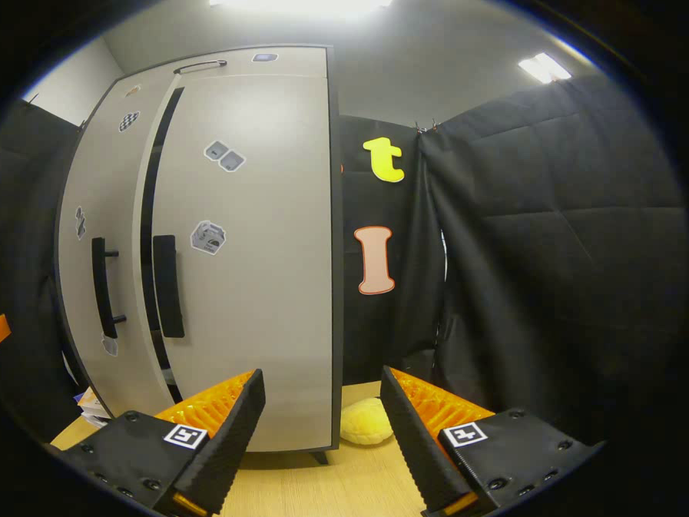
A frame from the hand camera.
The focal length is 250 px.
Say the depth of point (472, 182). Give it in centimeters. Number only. 85.3
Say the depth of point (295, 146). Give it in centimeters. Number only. 30.5
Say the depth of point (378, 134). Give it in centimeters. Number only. 106.0
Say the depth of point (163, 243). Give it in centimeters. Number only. 23.6
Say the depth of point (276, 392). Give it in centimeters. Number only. 30.1
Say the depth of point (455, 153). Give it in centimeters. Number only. 92.5
